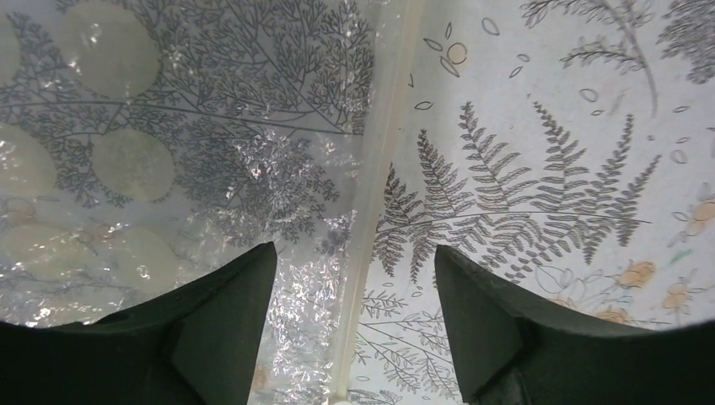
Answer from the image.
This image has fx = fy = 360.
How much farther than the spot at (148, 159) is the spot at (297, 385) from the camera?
About 0.071m.
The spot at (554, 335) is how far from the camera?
About 0.062m.
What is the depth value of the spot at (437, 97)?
About 0.137m.
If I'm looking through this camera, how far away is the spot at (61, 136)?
About 0.130m.
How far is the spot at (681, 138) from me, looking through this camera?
About 0.156m.
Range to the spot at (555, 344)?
About 0.061m.
